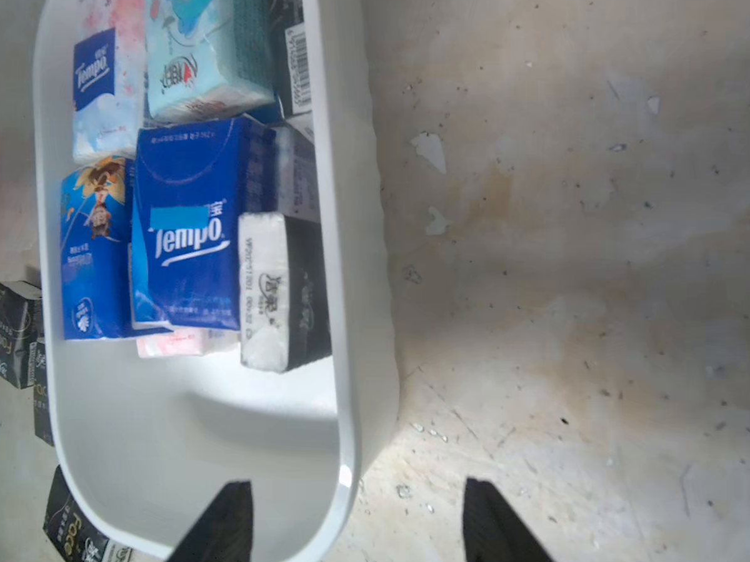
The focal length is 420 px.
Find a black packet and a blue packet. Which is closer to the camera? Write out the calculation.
Black packet: at (15, 328), depth ≈ 29.3 cm
Blue packet: at (94, 211), depth ≈ 17.9 cm
Depths: 17.9 < 29.3
Closer: blue packet
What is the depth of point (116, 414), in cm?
21.1
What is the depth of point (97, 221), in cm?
17.8
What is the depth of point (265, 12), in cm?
15.8
